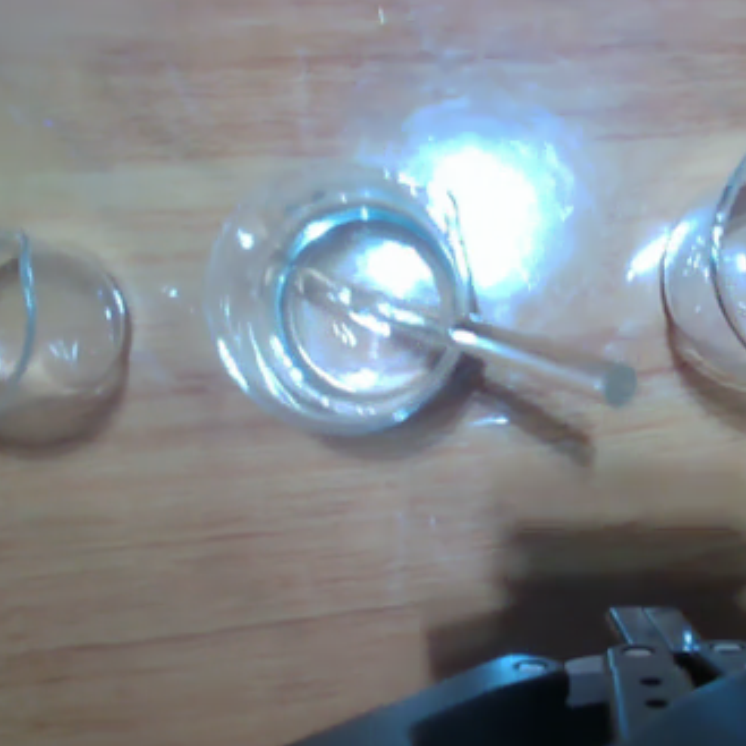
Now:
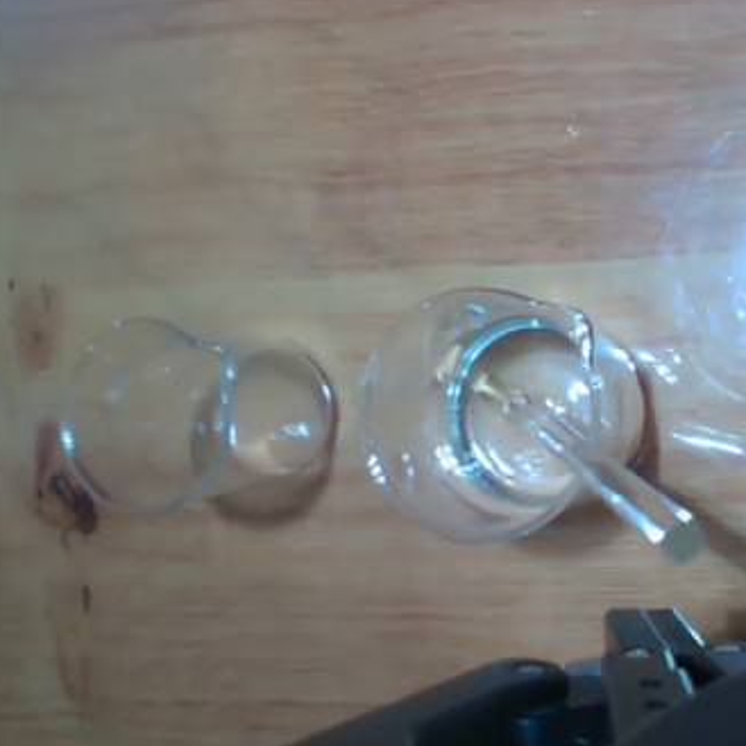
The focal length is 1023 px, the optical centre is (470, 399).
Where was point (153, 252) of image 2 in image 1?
out of view
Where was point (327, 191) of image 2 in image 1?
[103, 75]
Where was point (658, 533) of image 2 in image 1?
[596, 384]
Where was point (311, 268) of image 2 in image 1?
[89, 162]
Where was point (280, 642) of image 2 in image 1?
[75, 580]
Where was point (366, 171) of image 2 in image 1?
[149, 53]
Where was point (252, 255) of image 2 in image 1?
[13, 147]
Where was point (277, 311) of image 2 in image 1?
[49, 211]
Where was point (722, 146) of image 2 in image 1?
[533, 40]
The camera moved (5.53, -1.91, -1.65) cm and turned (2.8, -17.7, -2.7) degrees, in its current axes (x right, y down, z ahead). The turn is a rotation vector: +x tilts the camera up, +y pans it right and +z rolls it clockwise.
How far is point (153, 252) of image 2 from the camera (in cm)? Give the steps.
Match in image 1: out of view, so can't triangulate
Depth ≈ 48.1 cm
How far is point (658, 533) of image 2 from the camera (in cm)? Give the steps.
Match in image 1: (596, 384)
Lens distortion: small
Corrected for the turn = (596, 384) rotated by (-2.8, 17.7, 2.7) degrees = (941, 450)
Parallax in x = 941 - 658 = 283 px
Pixels from centre = 941 - 470 = 471 px
Depth = (focal length · move right - pixels from centre · move ahead) / parallax = (1023 · 5.53 - 471 · (-1.65)) / 283 = (5657.19 - (-777.15)) / 283 = 6434.34 / 283 = 22.7 cm
